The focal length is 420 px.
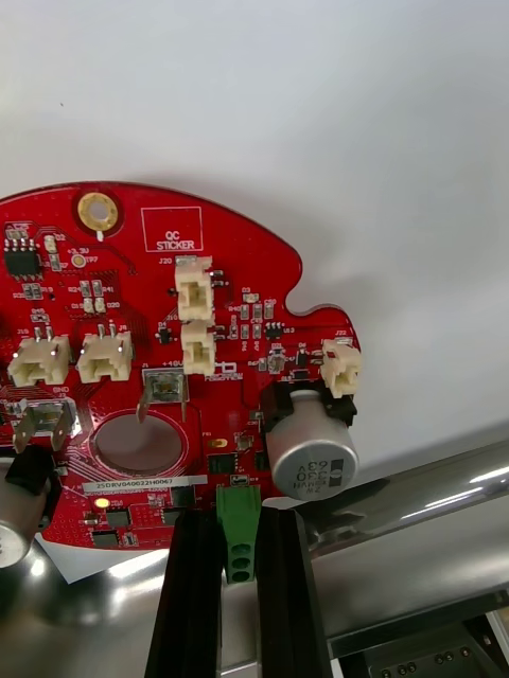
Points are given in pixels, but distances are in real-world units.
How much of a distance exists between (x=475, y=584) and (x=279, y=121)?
0.12m

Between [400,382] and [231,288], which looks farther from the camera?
[400,382]

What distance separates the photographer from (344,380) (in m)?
0.09

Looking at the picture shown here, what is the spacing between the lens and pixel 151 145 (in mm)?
77

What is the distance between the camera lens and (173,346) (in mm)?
81

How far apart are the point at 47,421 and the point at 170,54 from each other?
0.242 feet

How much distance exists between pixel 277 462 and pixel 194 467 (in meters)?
0.03

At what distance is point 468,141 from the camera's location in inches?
3.24

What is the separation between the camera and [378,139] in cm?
8.0

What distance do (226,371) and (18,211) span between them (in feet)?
0.15

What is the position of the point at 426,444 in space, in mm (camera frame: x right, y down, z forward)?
(53, 33, 120)

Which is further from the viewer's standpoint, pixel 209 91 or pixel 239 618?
pixel 239 618

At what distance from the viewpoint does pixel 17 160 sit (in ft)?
0.25

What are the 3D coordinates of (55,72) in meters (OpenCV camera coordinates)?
(-0.032, -0.044, 0.070)

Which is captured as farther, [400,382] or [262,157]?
[400,382]

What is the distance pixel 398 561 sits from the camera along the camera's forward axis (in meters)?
0.11

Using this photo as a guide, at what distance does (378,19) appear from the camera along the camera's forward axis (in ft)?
0.23

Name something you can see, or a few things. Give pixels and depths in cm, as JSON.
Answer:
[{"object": "circuit board", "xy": [159, 349], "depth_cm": 8.1}, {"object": "tray", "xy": [423, 498], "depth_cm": 12.0}]
